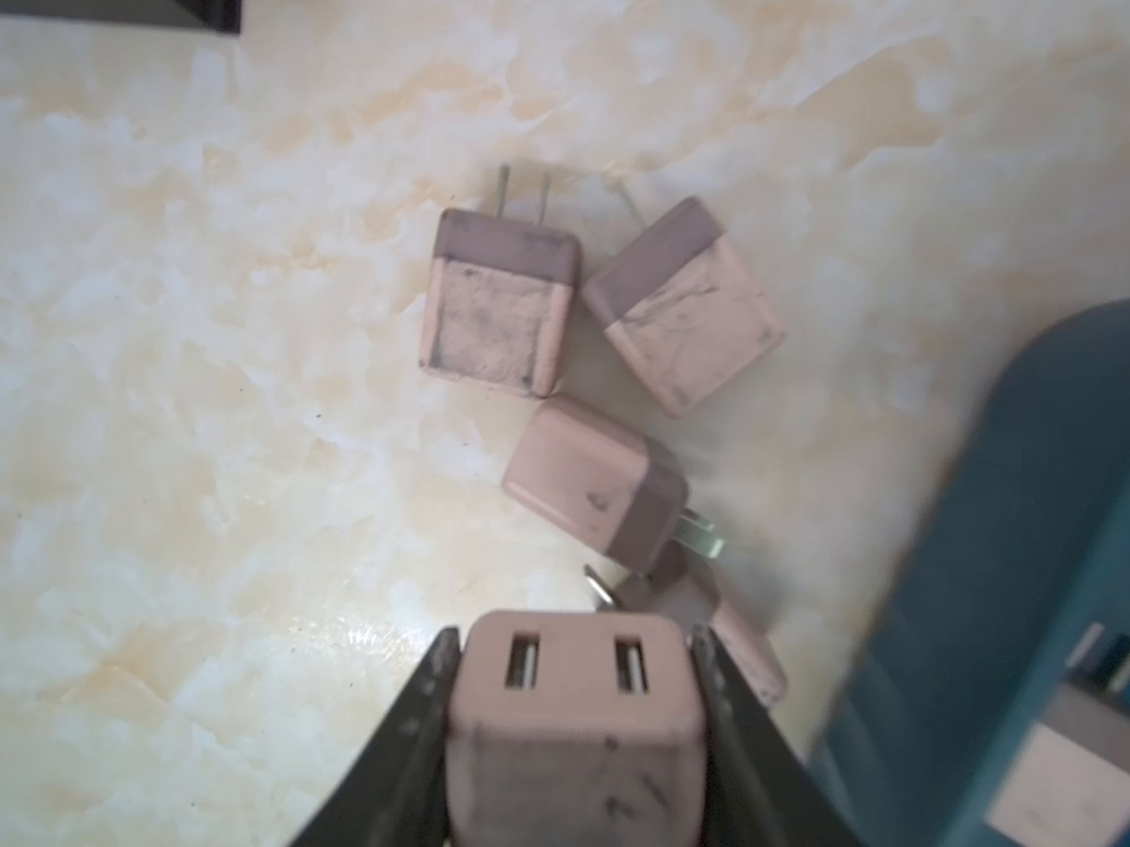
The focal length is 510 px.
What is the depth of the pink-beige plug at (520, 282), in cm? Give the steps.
Real span ≈ 4.0 cm
Opposite edges: (432, 264), (574, 293)
Apparent span = sqrt((574 - 432)^2 + (293 - 264)^2) = 145 px
Distance = focal length * real span / apparent span = 510 * 4.0 / 145 = 14.1 cm
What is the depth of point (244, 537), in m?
0.18
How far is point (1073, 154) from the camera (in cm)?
14.7
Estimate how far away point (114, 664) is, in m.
0.18
